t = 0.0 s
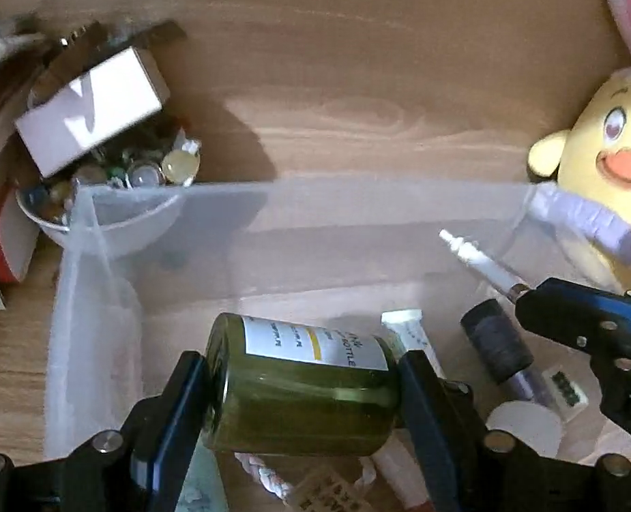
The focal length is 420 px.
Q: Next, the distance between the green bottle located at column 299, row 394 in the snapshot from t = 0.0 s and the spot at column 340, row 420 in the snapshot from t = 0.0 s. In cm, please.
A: 1.4
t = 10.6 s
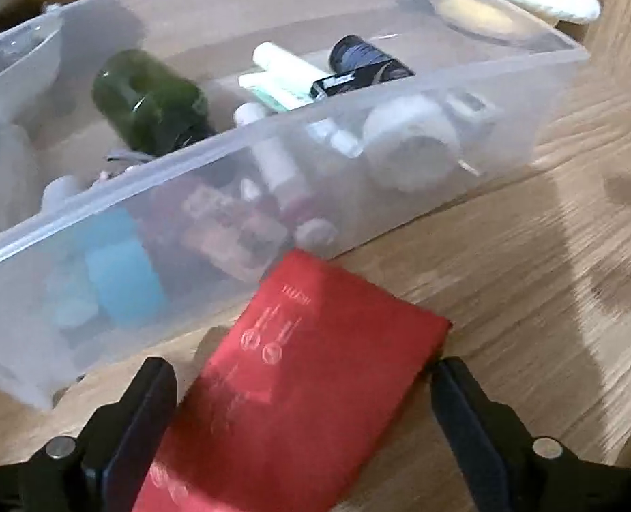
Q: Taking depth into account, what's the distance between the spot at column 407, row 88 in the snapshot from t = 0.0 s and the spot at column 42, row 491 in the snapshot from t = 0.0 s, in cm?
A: 29.9
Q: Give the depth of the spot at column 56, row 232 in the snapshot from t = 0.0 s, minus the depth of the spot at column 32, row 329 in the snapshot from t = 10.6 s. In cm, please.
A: 8.9
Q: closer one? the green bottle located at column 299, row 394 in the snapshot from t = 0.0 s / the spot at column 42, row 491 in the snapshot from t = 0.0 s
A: spot at column 42, row 491 in the snapshot from t = 0.0 s
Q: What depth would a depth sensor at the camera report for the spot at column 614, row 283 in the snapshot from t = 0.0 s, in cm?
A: 19.4
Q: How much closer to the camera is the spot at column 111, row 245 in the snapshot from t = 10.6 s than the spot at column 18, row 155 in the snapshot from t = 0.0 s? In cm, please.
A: 8.7
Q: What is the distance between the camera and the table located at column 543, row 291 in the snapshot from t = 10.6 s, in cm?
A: 15.6
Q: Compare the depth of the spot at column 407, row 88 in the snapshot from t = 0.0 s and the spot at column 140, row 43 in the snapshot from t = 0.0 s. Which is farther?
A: spot at column 407, row 88 in the snapshot from t = 0.0 s
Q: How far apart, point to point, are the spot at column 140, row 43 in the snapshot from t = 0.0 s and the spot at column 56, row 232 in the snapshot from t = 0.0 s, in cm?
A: 10.5
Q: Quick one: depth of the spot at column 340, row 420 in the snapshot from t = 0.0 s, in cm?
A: 10.4
